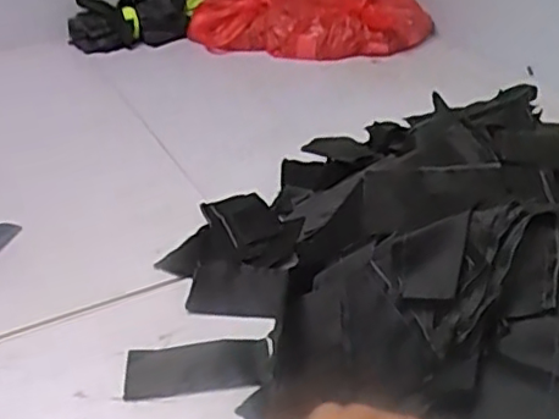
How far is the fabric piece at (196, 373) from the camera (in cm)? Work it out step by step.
Endpoints: (124, 378), (270, 360)
Physical size ≈ 12.0 cm
Size in the image = sqrt((270 - 124)^2 + (378 - 360)^2) = 147 px
Focal length ≈ 700 px
Depth = focal length * physical size / size in the image = 700 * 12.0 / 147 = 57.1 cm
